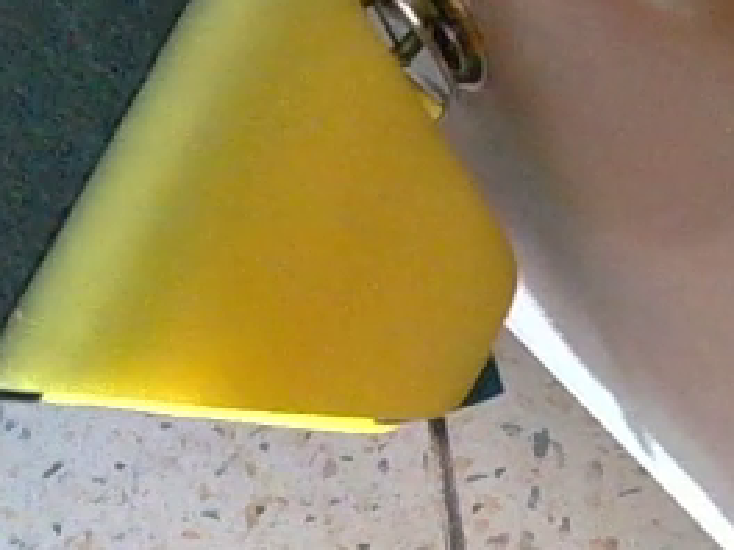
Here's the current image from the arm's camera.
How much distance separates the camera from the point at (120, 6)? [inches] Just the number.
2.7
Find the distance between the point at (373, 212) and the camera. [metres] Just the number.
0.079
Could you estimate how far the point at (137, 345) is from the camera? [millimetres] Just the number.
70
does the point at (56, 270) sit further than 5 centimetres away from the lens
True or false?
true
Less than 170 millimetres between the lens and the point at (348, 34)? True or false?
true
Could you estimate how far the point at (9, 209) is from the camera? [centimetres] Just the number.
6.7
